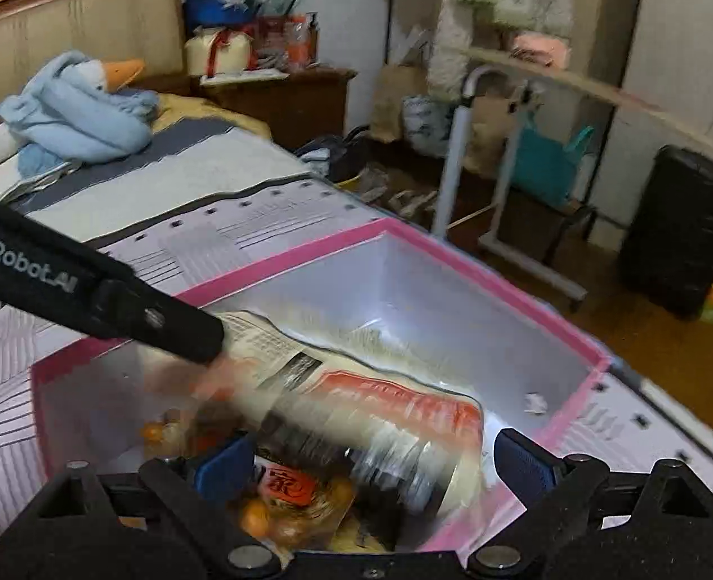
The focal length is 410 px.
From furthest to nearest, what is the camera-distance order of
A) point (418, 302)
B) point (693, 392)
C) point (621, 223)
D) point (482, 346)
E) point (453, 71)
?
1. point (621, 223)
2. point (453, 71)
3. point (693, 392)
4. point (418, 302)
5. point (482, 346)

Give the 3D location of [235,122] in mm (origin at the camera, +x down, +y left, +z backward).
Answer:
(-373, 264, -850)

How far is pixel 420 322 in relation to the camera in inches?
13.43

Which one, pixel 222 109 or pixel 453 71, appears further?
pixel 453 71

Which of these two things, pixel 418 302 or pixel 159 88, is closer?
pixel 418 302

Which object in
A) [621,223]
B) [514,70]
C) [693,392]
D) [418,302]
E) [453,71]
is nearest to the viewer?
[418,302]

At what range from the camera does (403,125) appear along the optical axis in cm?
153.5

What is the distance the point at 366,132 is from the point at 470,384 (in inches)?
62.29

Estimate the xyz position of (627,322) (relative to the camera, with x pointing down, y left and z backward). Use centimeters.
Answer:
(7.6, -82.0, -108.5)

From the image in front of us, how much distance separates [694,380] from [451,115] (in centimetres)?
118.4

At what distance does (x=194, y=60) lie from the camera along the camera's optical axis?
984mm

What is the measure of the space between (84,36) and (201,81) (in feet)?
1.215

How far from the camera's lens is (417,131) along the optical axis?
1.464 metres

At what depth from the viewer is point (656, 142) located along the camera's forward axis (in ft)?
3.542

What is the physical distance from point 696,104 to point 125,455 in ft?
5.293

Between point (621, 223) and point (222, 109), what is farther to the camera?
point (621, 223)

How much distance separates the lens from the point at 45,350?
320mm

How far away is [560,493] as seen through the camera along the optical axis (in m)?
0.069

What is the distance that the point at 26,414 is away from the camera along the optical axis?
0.262 meters

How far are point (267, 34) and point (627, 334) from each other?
1404 mm

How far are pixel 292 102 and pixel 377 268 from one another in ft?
2.923

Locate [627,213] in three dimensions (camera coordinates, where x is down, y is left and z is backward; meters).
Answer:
(-0.305, -0.958, -1.268)

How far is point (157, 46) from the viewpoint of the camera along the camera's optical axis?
0.913 metres
